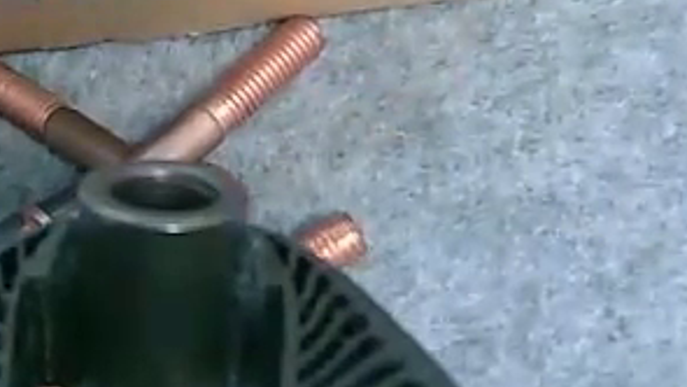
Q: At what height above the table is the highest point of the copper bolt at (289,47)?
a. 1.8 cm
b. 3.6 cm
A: a. 1.8 cm
